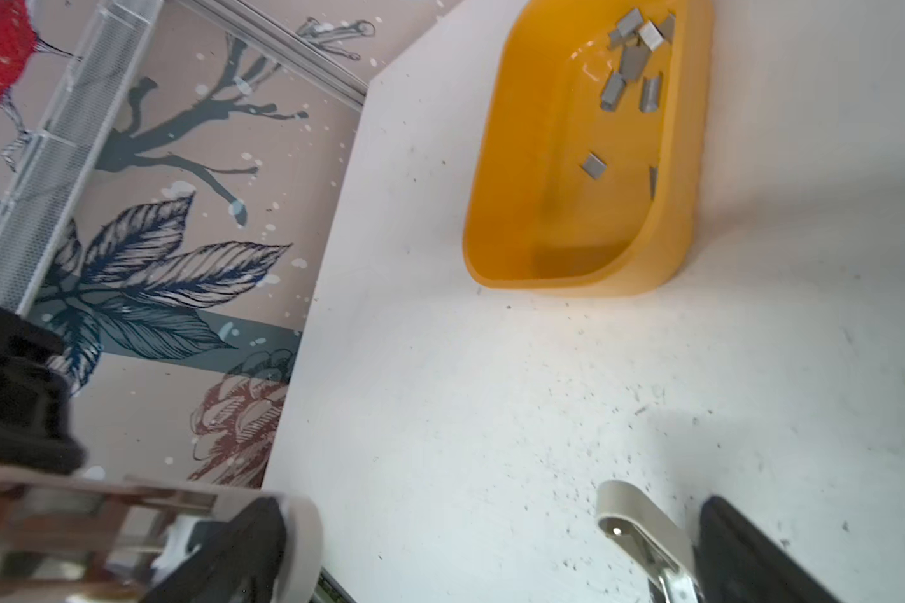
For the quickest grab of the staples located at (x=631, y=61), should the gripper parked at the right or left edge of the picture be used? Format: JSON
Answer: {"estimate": "right"}
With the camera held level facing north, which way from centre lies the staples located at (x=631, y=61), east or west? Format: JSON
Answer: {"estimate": "east"}
